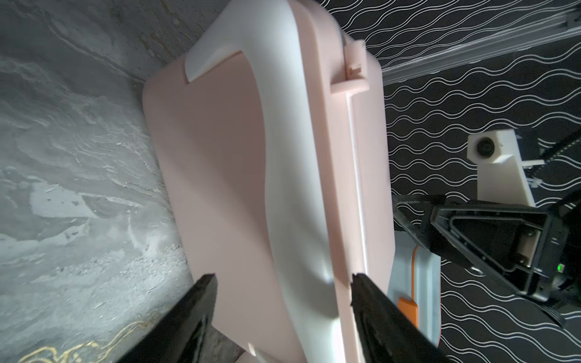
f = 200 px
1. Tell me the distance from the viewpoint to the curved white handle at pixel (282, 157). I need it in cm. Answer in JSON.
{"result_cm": 8.5}
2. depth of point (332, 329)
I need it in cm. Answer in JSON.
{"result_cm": 9.6}
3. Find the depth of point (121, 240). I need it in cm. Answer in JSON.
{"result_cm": 16.4}
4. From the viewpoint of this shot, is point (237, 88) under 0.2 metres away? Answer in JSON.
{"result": true}
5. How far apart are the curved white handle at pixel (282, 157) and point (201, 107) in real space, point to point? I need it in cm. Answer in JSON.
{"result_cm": 6.4}
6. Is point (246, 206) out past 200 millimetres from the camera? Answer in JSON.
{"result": false}
